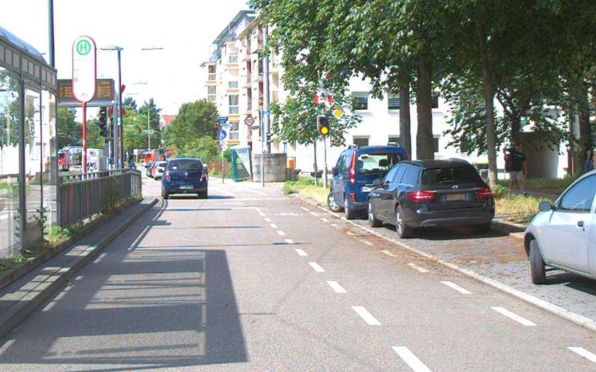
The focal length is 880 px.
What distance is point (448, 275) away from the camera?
12.1 meters

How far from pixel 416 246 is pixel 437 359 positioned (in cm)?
888

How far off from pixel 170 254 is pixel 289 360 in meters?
7.60

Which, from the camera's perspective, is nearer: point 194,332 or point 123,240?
point 194,332

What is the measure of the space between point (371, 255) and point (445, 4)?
6090 millimetres

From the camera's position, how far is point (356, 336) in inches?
305

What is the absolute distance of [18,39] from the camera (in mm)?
12209

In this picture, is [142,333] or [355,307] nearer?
[142,333]

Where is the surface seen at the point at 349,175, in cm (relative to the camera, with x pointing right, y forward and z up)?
(131, 2247, 26)

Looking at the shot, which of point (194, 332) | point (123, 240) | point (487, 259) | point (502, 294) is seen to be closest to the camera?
point (194, 332)

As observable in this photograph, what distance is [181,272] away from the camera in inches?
469

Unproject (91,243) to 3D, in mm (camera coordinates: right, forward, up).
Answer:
(-3483, 14586, -921)

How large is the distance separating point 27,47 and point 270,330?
6579 mm

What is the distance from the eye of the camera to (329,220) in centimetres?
2279

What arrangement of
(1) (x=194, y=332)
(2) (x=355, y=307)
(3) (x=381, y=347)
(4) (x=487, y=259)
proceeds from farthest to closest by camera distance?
1. (4) (x=487, y=259)
2. (2) (x=355, y=307)
3. (1) (x=194, y=332)
4. (3) (x=381, y=347)

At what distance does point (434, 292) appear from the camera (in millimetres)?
10527

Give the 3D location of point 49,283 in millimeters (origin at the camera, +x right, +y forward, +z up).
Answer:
(-2871, 10020, -1076)

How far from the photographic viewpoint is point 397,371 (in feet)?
21.6

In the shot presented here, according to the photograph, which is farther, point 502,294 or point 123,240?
point 123,240

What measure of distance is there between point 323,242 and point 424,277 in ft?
16.9

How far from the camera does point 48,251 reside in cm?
1190

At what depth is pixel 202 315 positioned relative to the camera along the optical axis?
28.6 ft

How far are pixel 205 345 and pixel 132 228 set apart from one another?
12.4 meters
